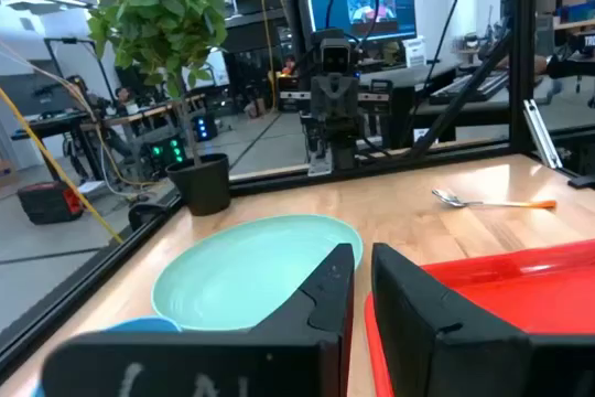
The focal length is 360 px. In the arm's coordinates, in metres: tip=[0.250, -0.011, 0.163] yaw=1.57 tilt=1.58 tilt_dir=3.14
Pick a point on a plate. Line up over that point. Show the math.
Plate: at (249, 270)
Going straight down, the gripper lands: below the image
Error right in the image ≈ -0.145 m
Error up in the image ≈ 0.315 m
Image right, in the arm's axes = (cos(yaw), sin(yaw)) = (cos(1.57), sin(1.57)) = (0.001, 1.000)
Image up, in the arm's axes = (-sin(yaw), cos(yaw)) = (-1.000, 0.001)
Move = error right × image right + error up × image up = -0.145 × (0.001, 1.000) + 0.315 × (-1.000, 0.001) = (-0.315, -0.145) m
Target = tip + move = (0.250, -0.011) + (-0.315, -0.145) = (-0.065, -0.156) m
Distance to move = √((-0.315)² + (-0.145)²) = 0.347 m
Lined up to begin with (within 0.02 m)? 0.347 ≥ 0.02, so no
